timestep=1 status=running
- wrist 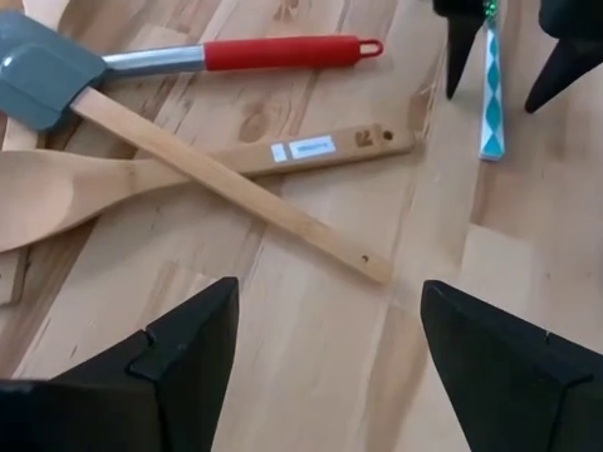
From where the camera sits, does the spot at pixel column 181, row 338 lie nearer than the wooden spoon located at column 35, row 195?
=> yes
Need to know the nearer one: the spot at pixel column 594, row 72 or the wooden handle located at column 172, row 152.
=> wooden handle located at column 172, row 152
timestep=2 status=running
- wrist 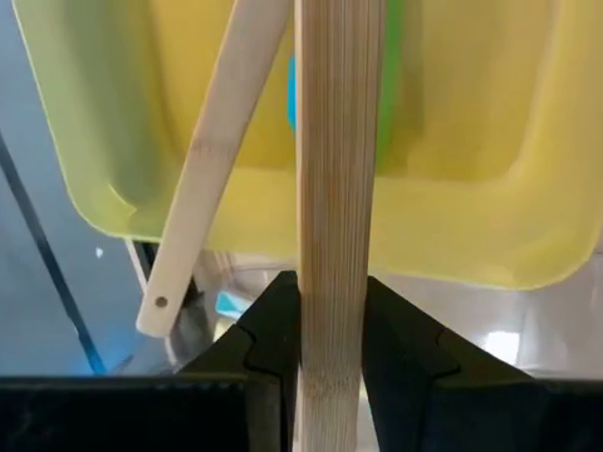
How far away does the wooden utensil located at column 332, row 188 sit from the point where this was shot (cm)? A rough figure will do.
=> 8
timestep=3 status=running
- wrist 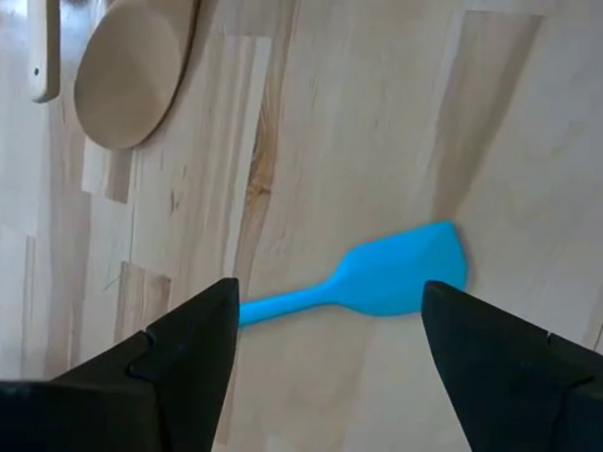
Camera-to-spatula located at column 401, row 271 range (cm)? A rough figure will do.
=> 20
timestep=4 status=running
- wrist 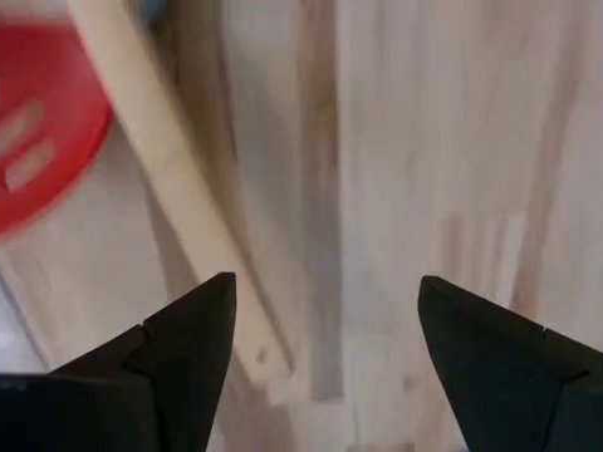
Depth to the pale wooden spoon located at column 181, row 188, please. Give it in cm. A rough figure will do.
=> 15
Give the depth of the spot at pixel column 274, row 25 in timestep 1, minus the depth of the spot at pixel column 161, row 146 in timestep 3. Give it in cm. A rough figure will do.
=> 6
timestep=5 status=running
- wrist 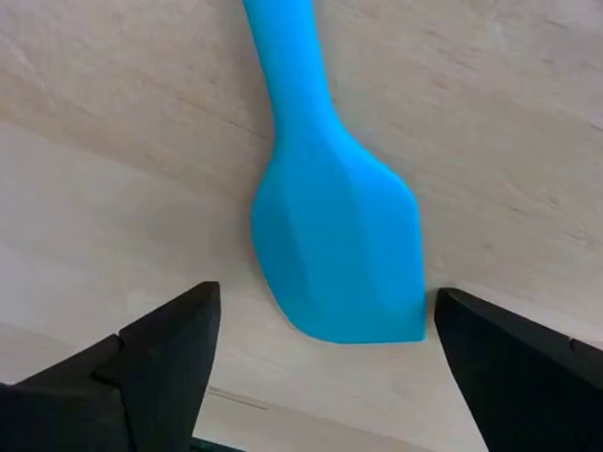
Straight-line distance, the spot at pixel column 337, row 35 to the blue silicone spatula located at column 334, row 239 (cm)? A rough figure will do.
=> 4
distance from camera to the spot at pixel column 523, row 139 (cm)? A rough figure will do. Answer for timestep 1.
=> 30
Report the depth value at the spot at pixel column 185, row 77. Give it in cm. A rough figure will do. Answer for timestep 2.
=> 19
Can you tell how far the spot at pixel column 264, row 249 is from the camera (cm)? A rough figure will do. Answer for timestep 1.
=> 25
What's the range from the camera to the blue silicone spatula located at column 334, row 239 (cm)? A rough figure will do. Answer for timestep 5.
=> 10
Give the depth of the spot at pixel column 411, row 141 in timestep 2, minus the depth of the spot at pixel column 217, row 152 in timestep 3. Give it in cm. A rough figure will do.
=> -6
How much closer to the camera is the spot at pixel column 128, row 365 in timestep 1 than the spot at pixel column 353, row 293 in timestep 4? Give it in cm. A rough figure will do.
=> 14
